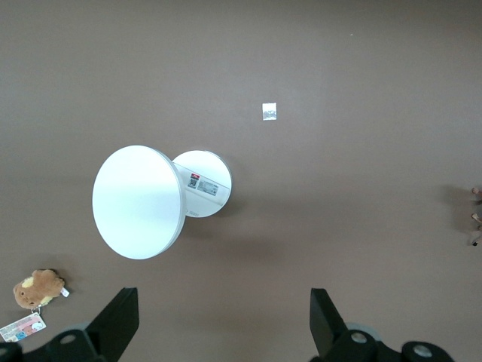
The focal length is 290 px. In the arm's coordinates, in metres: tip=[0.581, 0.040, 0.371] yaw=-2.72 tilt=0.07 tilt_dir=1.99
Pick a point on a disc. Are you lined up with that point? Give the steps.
Disc: at (159, 199)
Going straight down, the gripper lands at: (237, 185)
Gap right in the image ≈ -0.072 m
Gap up in the image ≈ 0.029 m (measured in the arm's xy plane; from this camera angle, the point appears below the landing spot)
Image right, in the arm's axes = (cos(yaw), sin(yaw)) = (cos(-2.72), sin(-2.72)) = (-0.912, -0.409)
Image up, in the arm's axes = (-sin(yaw), cos(yaw)) = (0.409, -0.912)
Move = gap right × image right + gap up × image up = -0.072 × (-0.912, -0.409) + 0.029 × (0.409, -0.912) = (0.078, 0.003) m
New position = tip + move = (0.581, 0.040) + (0.078, 0.003) = (0.659, 0.043) m
Distance to move = √(0.078² + 0.003²) = 0.078 m
Lined up (within 0.02 m)? 0.078 ≥ 0.02, so no
